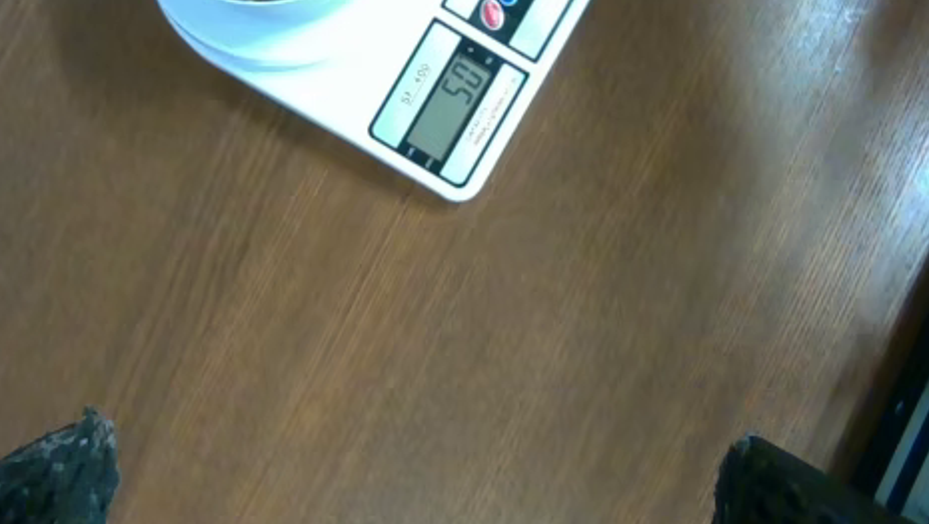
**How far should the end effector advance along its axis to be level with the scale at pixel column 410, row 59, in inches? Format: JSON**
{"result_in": 10.1}

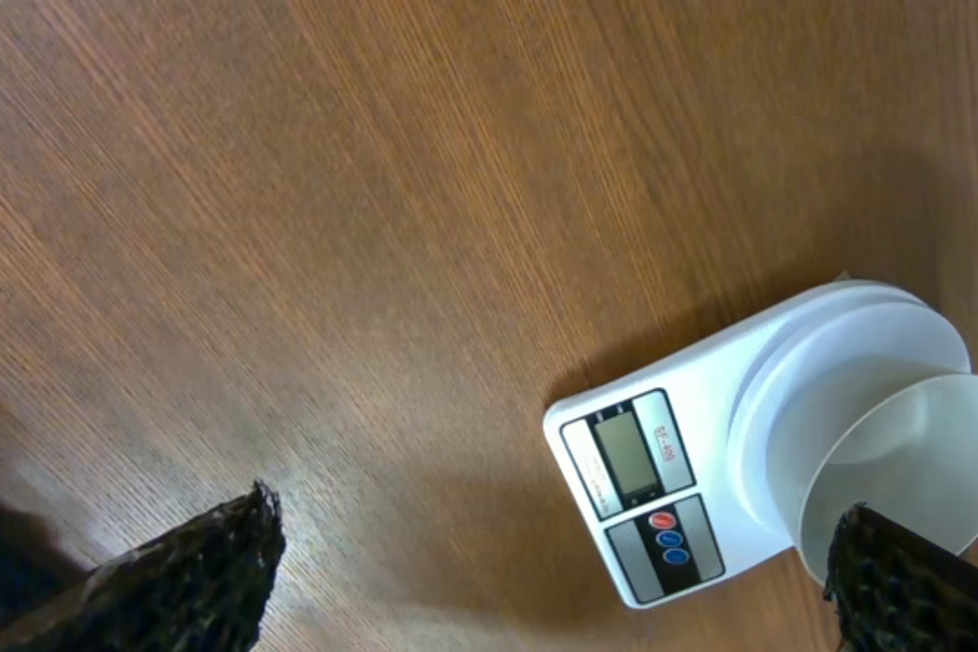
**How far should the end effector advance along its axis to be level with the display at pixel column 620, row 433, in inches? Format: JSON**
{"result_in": 6.7}

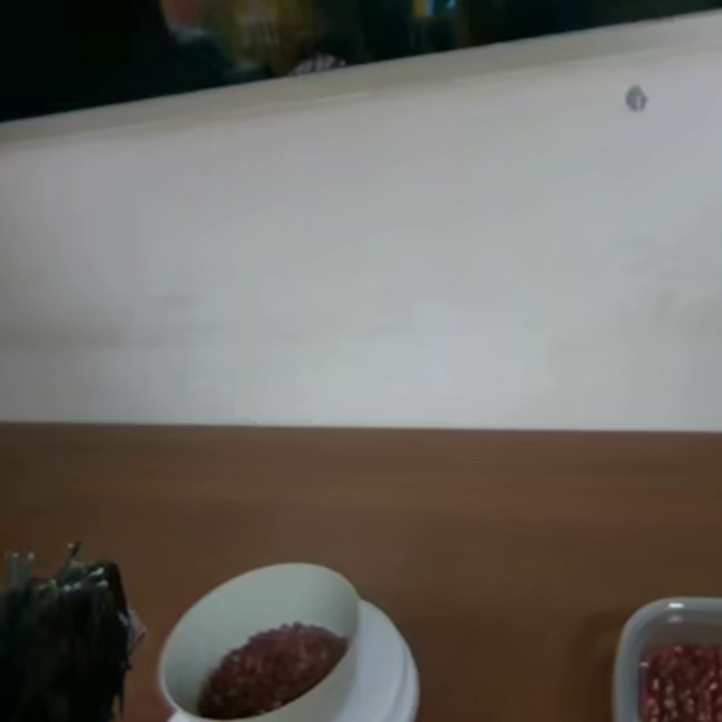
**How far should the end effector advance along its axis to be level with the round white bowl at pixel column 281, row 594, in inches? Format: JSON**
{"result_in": 10.4}

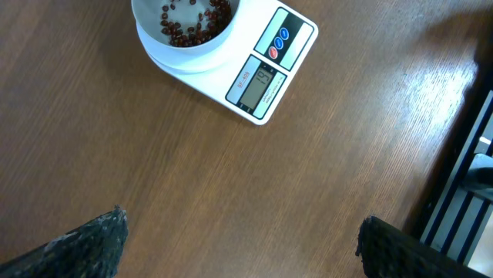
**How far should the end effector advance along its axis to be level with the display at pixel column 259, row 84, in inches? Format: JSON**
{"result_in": 9.8}

